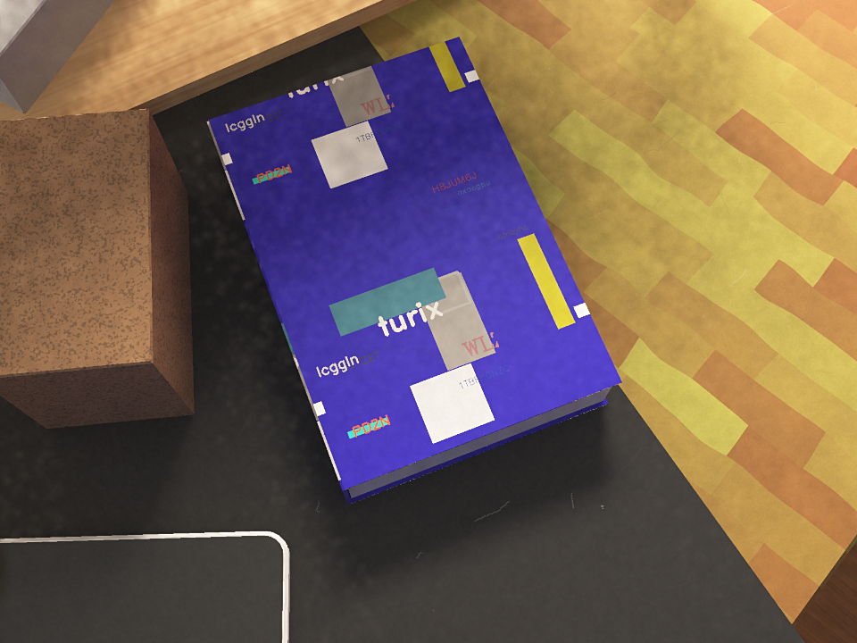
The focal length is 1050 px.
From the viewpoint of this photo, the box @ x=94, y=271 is 405 mm away.
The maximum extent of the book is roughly 183 mm.
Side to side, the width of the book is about 124 mm.
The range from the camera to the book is 454 mm.
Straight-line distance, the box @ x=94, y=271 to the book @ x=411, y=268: 131 mm.
